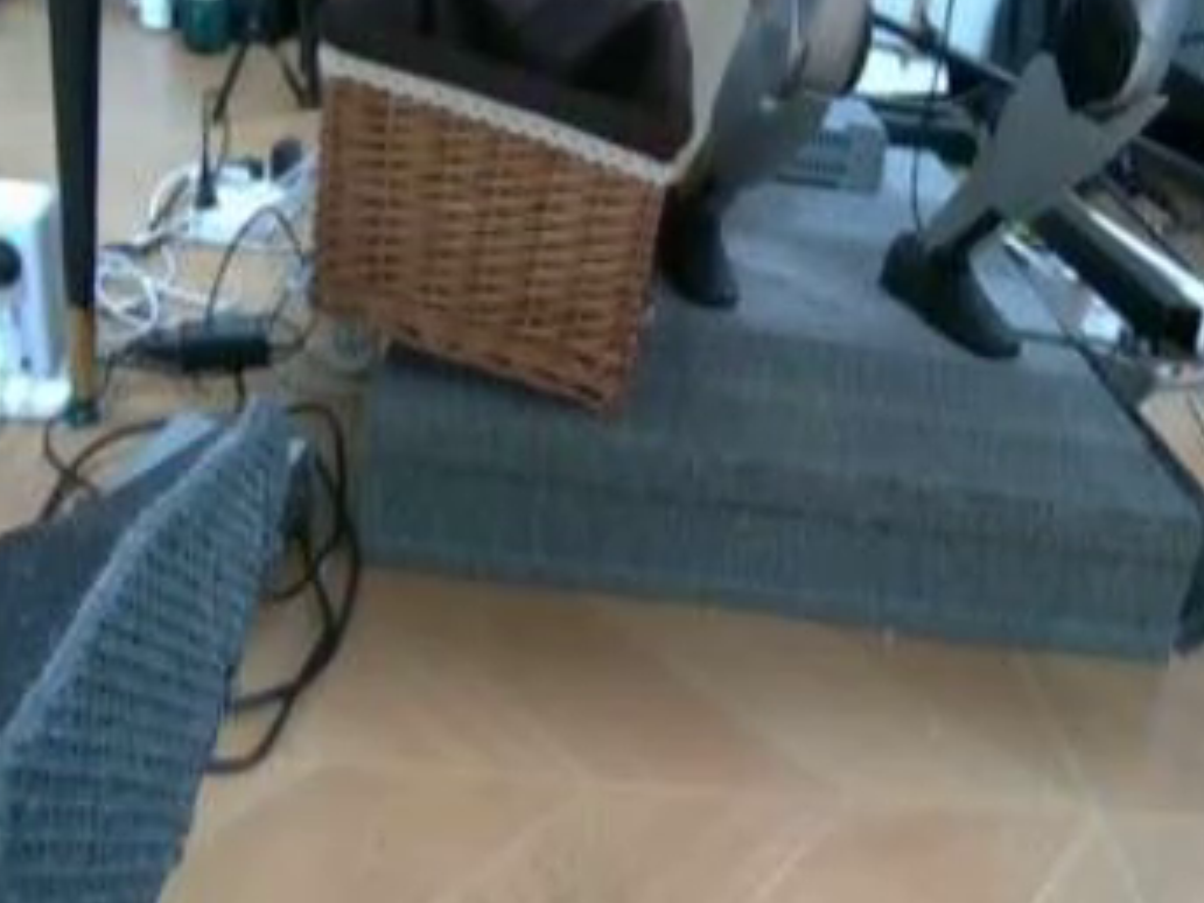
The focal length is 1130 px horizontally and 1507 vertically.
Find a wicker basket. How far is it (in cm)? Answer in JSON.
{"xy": [491, 229], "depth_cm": 96.9}
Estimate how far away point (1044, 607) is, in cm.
102.9
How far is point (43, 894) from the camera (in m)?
0.073
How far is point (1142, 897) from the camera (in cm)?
81.9
